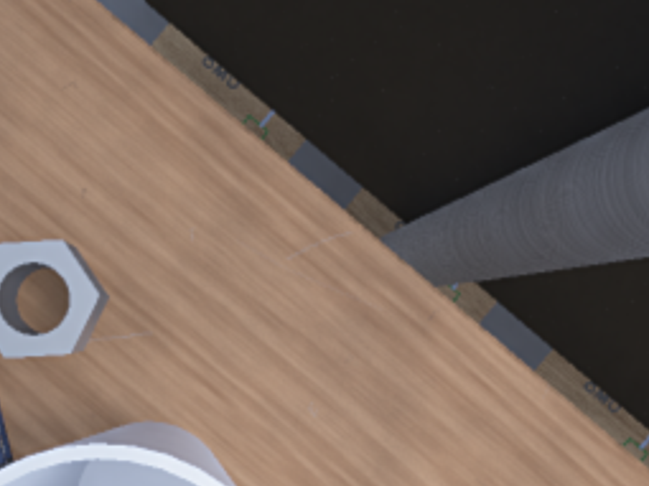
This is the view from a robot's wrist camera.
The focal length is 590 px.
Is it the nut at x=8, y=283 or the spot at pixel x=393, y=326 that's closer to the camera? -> The nut at x=8, y=283
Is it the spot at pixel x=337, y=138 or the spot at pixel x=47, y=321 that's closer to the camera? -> The spot at pixel x=47, y=321
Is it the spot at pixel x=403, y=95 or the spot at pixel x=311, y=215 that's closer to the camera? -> The spot at pixel x=311, y=215
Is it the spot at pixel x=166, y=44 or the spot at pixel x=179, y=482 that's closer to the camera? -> The spot at pixel x=179, y=482
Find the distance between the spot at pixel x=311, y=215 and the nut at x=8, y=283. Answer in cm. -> Approximately 11.2cm
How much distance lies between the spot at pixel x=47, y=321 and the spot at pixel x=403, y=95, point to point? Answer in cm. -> Approximately 50.3cm
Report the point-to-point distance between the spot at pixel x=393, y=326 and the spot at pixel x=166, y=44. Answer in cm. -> Approximately 78.1cm
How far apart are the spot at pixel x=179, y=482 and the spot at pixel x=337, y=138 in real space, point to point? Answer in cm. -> Approximately 67.6cm
